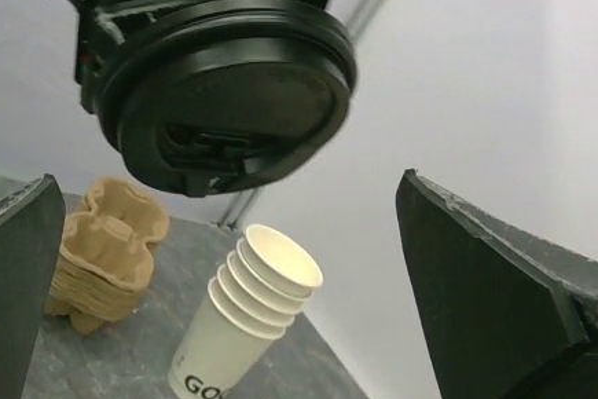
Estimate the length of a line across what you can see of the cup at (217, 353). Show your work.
Real size ≈ 6.9 cm
Edges: (187, 331), (245, 373)
Size in the image = √((245 − 187)² + (373 − 331)²) = 72 px
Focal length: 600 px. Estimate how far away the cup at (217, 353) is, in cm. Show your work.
Distance = focal length × real size ÷ size in the image = 600 × 6.9 ÷ 72 = 57.5 cm
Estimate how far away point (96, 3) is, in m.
0.27
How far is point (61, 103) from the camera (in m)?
0.86
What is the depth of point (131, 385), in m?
0.57
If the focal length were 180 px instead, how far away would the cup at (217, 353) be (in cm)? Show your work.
Distance = focal length × real size ÷ size in the image = 180 × 6.9 ÷ 72 = 17.2 cm
